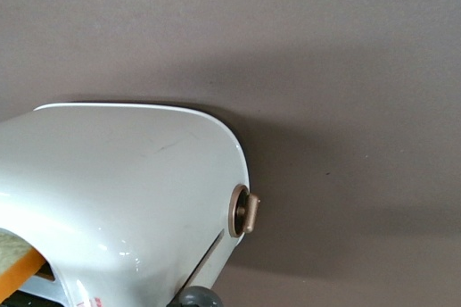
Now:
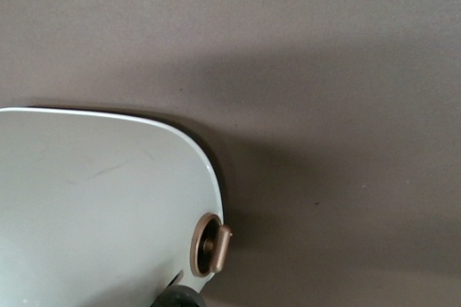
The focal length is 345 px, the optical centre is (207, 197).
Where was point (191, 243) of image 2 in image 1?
[228, 208]
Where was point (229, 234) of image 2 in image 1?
[257, 200]
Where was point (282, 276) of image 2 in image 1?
[298, 238]
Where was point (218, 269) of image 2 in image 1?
[249, 230]
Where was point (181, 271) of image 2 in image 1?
[222, 231]
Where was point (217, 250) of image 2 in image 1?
[248, 214]
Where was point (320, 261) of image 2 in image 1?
[331, 223]
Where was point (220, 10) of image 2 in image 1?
[246, 15]
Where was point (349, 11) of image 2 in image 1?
[353, 15]
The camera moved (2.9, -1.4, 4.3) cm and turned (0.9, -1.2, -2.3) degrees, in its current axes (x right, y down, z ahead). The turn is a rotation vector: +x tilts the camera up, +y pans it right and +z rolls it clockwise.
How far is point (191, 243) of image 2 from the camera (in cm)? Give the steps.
In image 1: (228, 208)
Lens distortion: small
Corrected for the turn = (228, 208) rotated by (-0.9, 1.2, 2.3) degrees = (235, 214)
Parallax in x = 235 - 191 = 44 px
Pixels from centre = 235 - 207 = 28 px
Depth = (focal length * move right - pixels from centre * move ahead) / parallax = (345 * 2.9 - 28 * 4.3) / 44 = (1000.5 - 120.4) / 44 = 880.1 / 44 = 20.0 cm
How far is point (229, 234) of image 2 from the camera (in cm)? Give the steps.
In image 1: (257, 200)
Lens distortion: small
Corrected for the turn = (257, 200) rotated by (-0.9, 1.2, 2.3) degrees = (264, 208)
Parallax in x = 264 - 229 = 35 px
Pixels from centre = 264 - 207 = 57 px
Depth = (focal length * move right - pixels from centre * move ahead) / parallax = (345 * 2.9 - 57 * 4.3) / 35 = (1000.5 - 245.1) / 35 = 755.4 / 35 = 21.6 cm
